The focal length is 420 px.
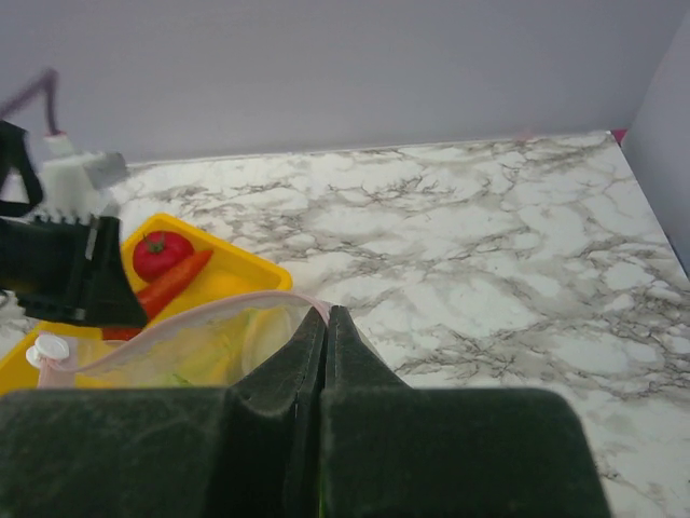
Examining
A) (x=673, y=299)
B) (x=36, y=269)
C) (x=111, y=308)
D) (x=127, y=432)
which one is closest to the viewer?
(x=127, y=432)

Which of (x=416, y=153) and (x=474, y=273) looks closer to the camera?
(x=474, y=273)

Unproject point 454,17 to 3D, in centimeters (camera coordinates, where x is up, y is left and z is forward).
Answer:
(32.4, -14.2, 55.8)

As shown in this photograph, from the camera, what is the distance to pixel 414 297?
546mm

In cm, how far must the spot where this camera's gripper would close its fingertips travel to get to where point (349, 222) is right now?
48.9

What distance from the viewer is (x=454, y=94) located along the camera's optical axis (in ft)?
2.14

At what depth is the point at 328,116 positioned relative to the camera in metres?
0.69

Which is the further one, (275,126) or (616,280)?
(275,126)

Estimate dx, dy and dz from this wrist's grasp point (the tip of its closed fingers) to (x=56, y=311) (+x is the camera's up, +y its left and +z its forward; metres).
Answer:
(-0.023, 0.245, 0.211)

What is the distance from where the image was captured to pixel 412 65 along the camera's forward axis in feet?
2.02

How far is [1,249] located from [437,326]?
43.1 cm

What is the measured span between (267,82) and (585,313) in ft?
1.79

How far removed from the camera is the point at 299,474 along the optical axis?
2.41 inches

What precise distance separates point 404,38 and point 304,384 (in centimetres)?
60.7

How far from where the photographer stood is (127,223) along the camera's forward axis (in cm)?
68.3

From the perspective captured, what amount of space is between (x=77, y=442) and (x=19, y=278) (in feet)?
1.25

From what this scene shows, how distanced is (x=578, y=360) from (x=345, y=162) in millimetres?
451

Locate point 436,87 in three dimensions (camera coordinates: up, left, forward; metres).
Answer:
(0.264, -0.135, 0.644)

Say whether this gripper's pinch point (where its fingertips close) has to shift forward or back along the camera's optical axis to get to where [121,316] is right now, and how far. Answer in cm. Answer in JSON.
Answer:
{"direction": "forward", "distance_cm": 25.6}

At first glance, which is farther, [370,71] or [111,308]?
[370,71]

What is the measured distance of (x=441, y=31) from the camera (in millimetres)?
574

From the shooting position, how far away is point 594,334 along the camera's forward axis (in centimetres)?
49.1

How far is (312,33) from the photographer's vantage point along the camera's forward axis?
0.58 m

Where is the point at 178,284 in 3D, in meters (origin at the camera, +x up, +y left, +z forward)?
(-0.029, 0.214, 0.533)

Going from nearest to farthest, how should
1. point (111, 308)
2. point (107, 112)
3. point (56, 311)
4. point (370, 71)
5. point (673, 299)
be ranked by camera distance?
point (56, 311) < point (111, 308) < point (673, 299) < point (370, 71) < point (107, 112)

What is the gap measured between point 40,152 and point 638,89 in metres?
1.02

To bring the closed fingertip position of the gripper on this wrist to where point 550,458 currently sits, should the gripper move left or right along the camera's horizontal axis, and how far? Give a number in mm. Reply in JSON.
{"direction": "right", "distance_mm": 21}
